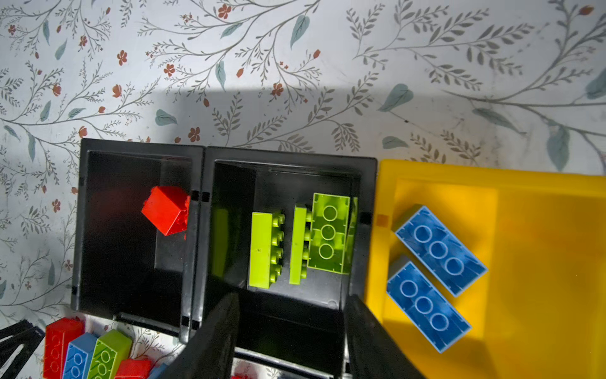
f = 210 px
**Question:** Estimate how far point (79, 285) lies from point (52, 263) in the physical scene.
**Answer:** 19.3 cm

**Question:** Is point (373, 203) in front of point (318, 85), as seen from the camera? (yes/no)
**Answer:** yes

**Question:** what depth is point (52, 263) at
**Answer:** 29.3 cm

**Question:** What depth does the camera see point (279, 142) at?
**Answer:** 22.4 cm

